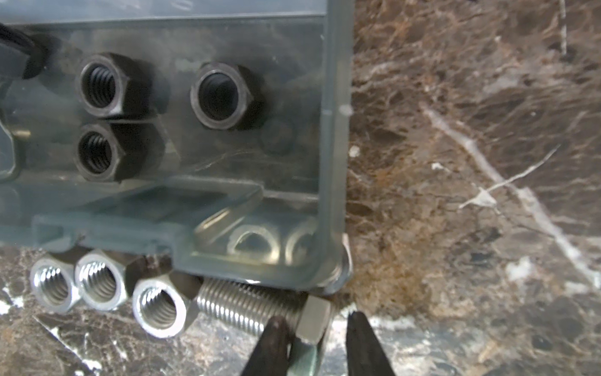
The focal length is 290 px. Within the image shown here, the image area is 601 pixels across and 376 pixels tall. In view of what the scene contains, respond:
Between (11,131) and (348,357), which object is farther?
(11,131)

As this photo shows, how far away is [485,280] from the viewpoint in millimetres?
101

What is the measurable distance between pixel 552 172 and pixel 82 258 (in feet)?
0.58

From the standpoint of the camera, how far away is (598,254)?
0.09m

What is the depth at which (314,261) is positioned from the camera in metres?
0.06

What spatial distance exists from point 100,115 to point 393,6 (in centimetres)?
10.8

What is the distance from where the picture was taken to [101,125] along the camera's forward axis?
109 millimetres

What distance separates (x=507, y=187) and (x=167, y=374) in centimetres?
16.2

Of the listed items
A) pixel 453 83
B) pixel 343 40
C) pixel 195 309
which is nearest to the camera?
pixel 343 40

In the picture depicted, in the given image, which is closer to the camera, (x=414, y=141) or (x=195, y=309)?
(x=414, y=141)

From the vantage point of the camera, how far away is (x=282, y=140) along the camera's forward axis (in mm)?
106

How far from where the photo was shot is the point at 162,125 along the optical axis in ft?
0.39

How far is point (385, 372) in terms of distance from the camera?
0.230 feet

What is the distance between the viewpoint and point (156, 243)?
0.07m

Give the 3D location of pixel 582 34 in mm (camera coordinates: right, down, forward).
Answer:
(85, -43, 79)

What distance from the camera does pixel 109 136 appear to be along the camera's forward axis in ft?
0.35

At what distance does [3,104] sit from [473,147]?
0.19 m

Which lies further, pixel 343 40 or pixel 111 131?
pixel 111 131

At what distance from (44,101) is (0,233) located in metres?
0.07

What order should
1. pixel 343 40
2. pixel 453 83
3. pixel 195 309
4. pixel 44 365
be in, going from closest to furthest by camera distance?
pixel 343 40 → pixel 453 83 → pixel 195 309 → pixel 44 365

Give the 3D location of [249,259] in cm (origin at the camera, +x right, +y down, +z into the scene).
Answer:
(-1.1, 1.5, 6.8)

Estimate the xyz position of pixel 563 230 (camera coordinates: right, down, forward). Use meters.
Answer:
(0.087, 0.013, 0.091)
